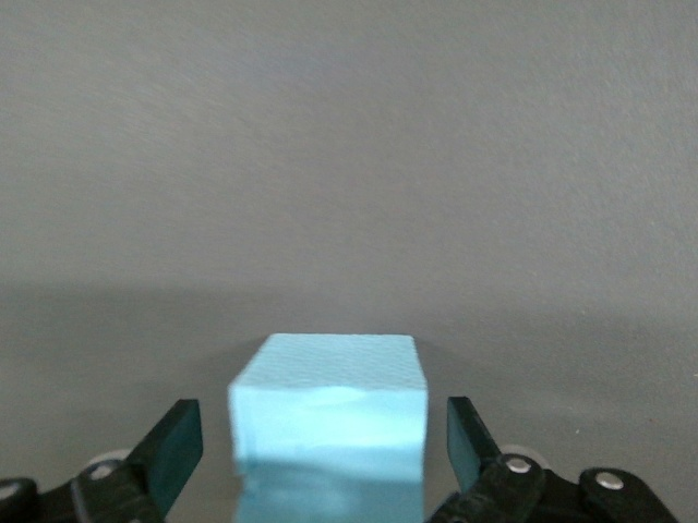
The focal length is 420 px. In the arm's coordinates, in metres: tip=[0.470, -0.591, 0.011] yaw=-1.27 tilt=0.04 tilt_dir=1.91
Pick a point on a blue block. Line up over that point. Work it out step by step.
Blue block: at (328, 408)
Spot straight below the gripper: (325, 425)
Offset right in the picture ~ 0.004 m
Offset up in the picture ~ 0.021 m
Picture right, in the arm's axes = (cos(yaw), sin(yaw)) = (cos(-1.27), sin(-1.27)) = (0.296, -0.955)
Picture up, in the arm's axes = (-sin(yaw), cos(yaw)) = (0.955, 0.296)
Move = offset right * picture right + offset up * picture up = 0.004 * (0.296, -0.955) + 0.021 * (0.955, 0.296) = (0.021, 0.002) m
New position = tip + move = (0.470, -0.591) + (0.021, 0.002) = (0.491, -0.589) m
Length of the move = sqrt(0.021**2 + 0.002**2) = 0.021 m
Already lined up (within 0.02 m)? 0.021 >= 0.02, so no
